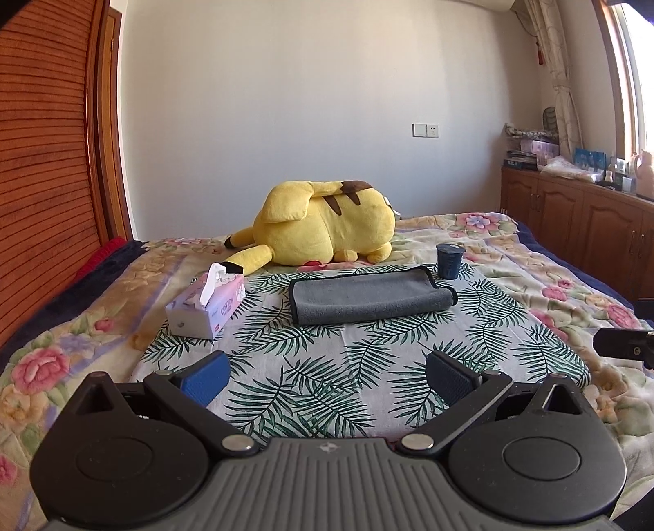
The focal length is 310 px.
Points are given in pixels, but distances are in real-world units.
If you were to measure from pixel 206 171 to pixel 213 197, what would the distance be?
0.160m

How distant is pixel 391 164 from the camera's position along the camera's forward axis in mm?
1648

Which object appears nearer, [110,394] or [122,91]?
[110,394]

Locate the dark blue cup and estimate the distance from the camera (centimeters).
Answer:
[448, 261], 60.3 centimeters

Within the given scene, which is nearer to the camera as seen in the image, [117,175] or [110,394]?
[110,394]

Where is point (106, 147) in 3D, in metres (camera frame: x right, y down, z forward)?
(-1.278, -0.775, 1.260)

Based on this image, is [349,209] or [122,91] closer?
[349,209]

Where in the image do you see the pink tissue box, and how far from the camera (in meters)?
(206, 302), 0.427 meters

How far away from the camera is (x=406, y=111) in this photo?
152.2 cm

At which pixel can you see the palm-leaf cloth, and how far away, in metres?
(327, 380), 0.359 metres

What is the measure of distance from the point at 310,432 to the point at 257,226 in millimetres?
572

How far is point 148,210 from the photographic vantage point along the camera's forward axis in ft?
5.296

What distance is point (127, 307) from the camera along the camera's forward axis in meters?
0.534

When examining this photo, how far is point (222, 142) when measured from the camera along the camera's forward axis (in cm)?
150.9

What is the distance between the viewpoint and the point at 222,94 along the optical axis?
1394 millimetres

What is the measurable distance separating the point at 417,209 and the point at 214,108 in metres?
1.346

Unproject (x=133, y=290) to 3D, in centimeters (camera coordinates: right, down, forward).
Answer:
(-44.7, 1.8, 59.0)

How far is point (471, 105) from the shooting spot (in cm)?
150.7

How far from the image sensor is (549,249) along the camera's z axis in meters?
1.348

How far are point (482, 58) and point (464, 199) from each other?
3.259ft
